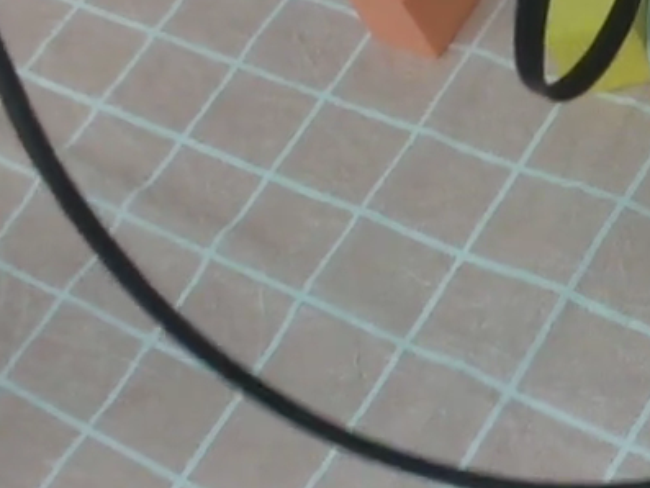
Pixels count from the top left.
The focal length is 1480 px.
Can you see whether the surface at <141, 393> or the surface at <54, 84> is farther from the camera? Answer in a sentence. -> The surface at <54, 84> is farther.
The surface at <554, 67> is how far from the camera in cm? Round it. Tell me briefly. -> Around 54 cm.
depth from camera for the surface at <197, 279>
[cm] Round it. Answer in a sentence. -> It's roughly 58 cm from the lens.
